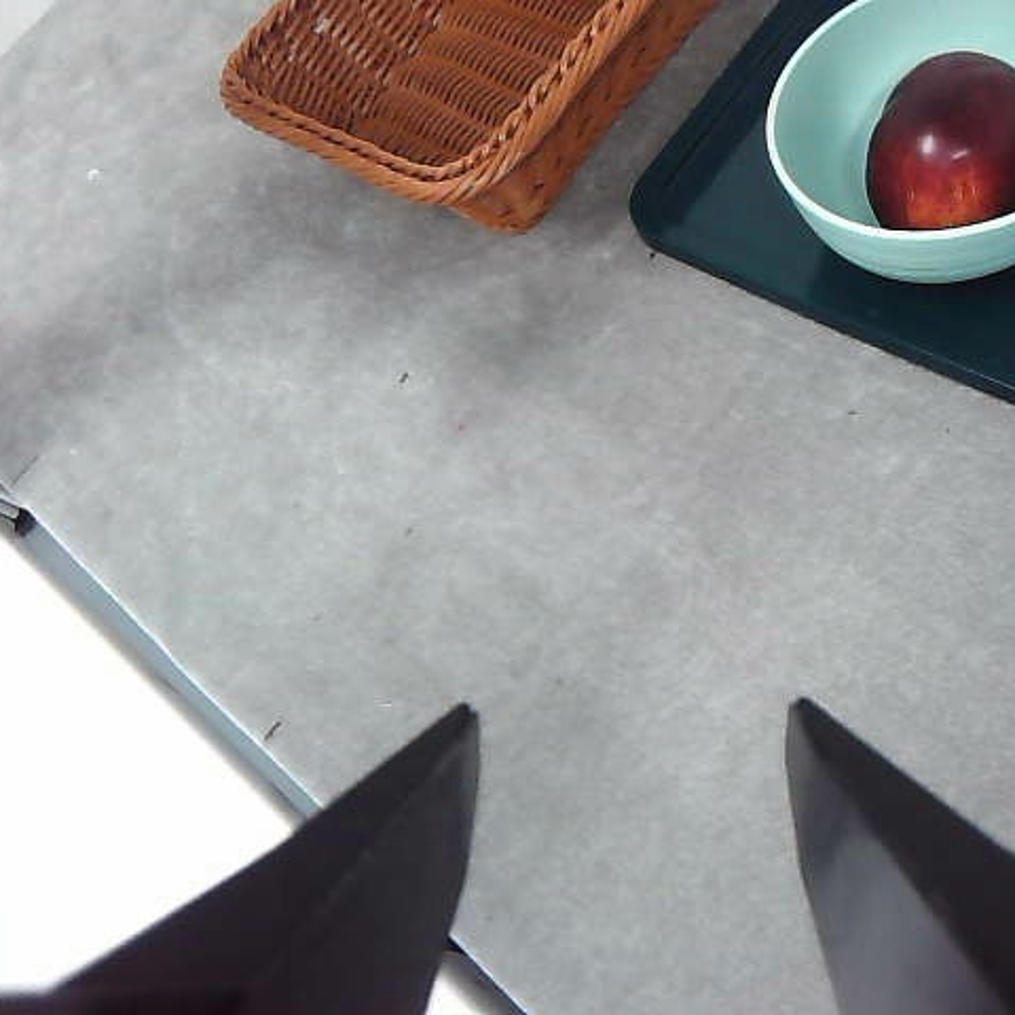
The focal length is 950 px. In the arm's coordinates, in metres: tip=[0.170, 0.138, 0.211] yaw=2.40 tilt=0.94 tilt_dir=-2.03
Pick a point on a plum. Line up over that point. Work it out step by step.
Plum: pixel (961, 140)
Going straight down, the gripper lands at: (854, 910)
Gap right in the image ≈ 0.068 m
Gap up in the image ≈ 0.225 m
Image right, in the arm's axes = (cos(yaw), sin(yaw)) = (cos(2.40), sin(2.40)) = (-0.737, 0.675)
Image up, in the arm's axes = (-sin(yaw), cos(yaw)) = (-0.675, -0.737)
Move = gap right × image right + gap up × image up = 0.068 × (-0.737, 0.675) + 0.225 × (-0.675, -0.737) = (-0.202, -0.120) m
New position = tip + move = (0.170, 0.138) + (-0.202, -0.120) = (-0.032, 0.018) m
Distance to move = √((-0.202)² + (-0.120)²) = 0.235 m
Lined up before the move (within 0.02 m)? 0.235 ≥ 0.02, so no
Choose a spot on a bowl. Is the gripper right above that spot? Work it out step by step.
Bowl: pixel (823, 180)
Going straight down, the gripper lands at: (854, 910)
Gap right in the image ≈ 0.021 m (measured in the arm's xy plane; from this camera angle, the point appears left of the landing spot)
Gap up in the image ≈ 0.247 m
Image right, in the arm's axes = (cos(yaw), sin(yaw)) = (cos(2.40), sin(2.40)) = (-0.737, 0.675)
Image up, in the arm's axes = (-sin(yaw), cos(yaw)) = (-0.675, -0.737)
Move = gap right × image right + gap up × image up = 0.021 × (-0.737, 0.675) + 0.247 × (-0.675, -0.737) = (-0.182, -0.168) m
New position = tip + move = (0.170, 0.138) + (-0.182, -0.168) = (-0.012, -0.030) m
Distance to move = √((-0.182)² + (-0.168)²) = 0.248 m
Lined up (within 0.02 m)? 0.248 ≥ 0.02, so no
